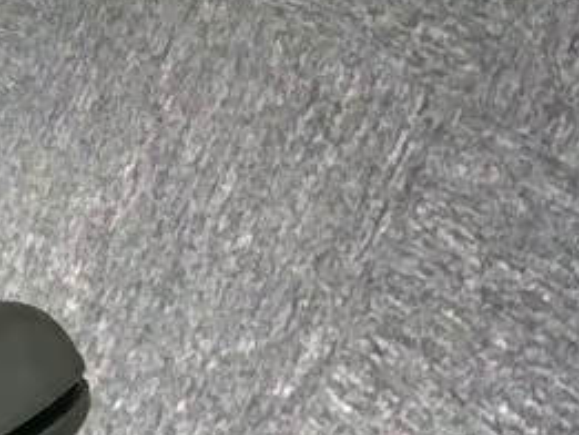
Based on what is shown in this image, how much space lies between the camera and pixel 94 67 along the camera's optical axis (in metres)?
0.873

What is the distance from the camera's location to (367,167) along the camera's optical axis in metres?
0.689

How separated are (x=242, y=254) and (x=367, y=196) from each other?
0.108 meters

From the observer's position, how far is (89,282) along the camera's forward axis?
821 millimetres

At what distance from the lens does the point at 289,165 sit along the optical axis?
28.62 inches

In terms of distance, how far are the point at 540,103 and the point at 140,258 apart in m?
0.334

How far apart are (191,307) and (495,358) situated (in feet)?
0.771

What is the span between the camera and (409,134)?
67.5 centimetres

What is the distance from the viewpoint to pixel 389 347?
65.5 centimetres

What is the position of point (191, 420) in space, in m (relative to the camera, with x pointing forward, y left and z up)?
(0.731, 0.075, -0.149)

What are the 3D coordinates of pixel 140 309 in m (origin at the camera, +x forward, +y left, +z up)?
(0.781, 0.121, -0.074)

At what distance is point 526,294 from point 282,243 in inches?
6.96

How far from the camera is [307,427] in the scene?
2.223ft

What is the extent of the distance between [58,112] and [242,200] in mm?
249

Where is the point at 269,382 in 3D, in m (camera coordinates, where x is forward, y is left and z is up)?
(0.700, 0.018, -0.114)

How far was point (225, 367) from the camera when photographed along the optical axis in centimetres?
72.5

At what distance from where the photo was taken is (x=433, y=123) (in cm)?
66.7

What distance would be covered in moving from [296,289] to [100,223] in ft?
0.689
